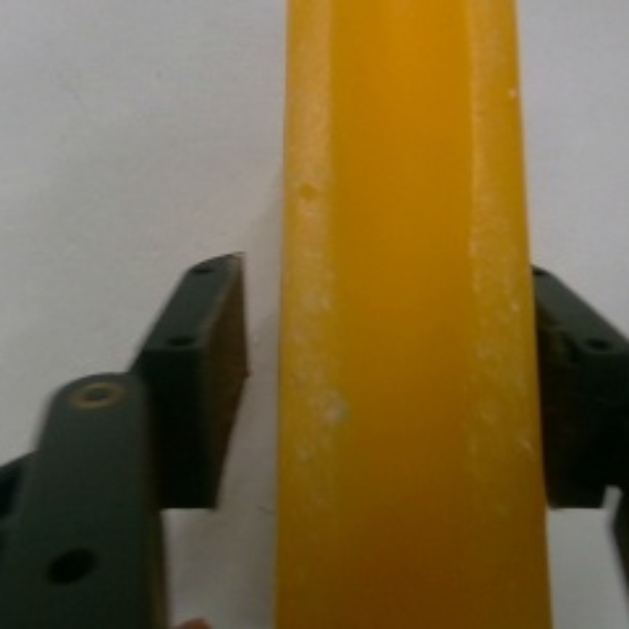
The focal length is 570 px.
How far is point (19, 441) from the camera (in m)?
0.122
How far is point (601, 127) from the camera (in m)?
0.142
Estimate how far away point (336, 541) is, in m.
0.069
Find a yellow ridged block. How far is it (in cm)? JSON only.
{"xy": [415, 543], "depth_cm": 6.9}
